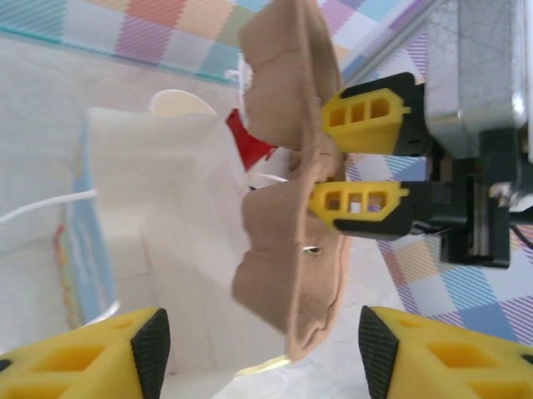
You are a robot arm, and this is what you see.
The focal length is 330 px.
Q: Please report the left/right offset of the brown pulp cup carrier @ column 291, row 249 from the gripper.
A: My estimate is 1.2 cm to the right.
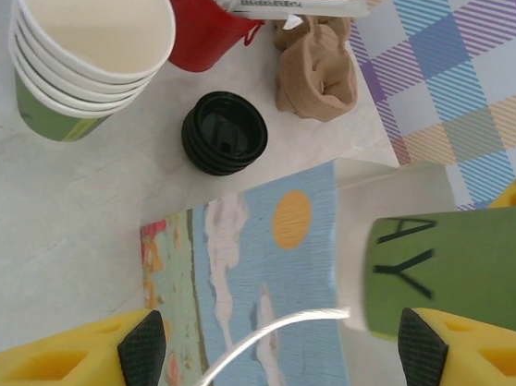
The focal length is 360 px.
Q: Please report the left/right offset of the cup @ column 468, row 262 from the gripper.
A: My estimate is 8.1 cm to the right.
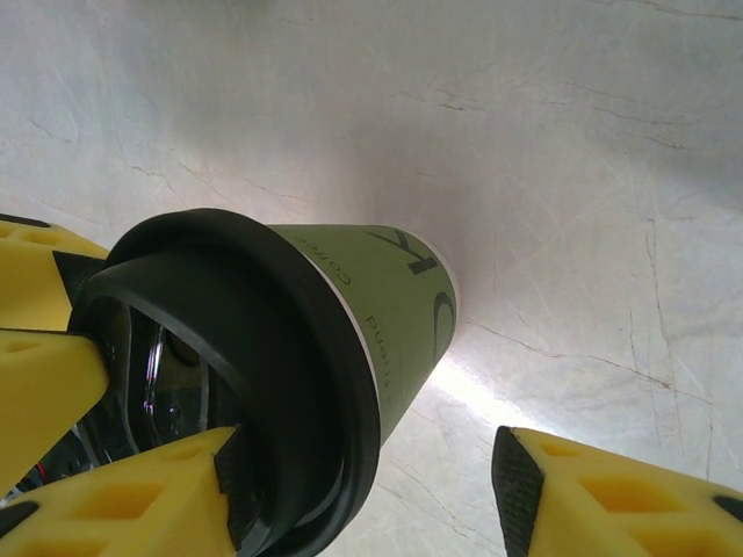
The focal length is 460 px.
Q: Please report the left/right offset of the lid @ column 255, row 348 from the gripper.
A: My estimate is 2.2 cm to the left.
